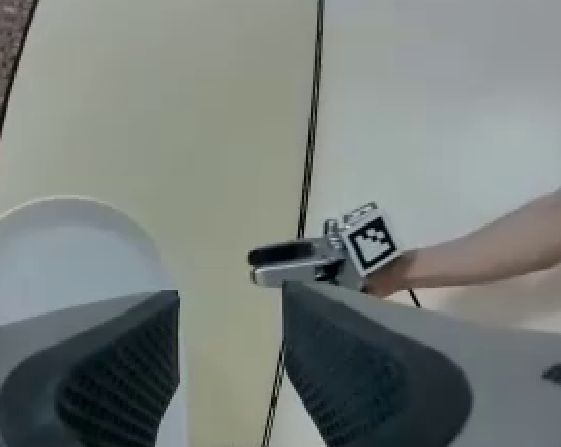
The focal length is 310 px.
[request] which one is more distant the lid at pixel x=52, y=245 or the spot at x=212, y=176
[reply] spot at x=212, y=176
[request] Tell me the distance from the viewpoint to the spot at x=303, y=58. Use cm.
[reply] 95.6
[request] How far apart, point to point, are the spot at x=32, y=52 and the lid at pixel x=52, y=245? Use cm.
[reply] 49.6
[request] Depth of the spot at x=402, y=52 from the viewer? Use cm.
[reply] 71.9
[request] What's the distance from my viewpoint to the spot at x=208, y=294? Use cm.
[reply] 90.2
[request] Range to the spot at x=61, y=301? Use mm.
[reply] 428
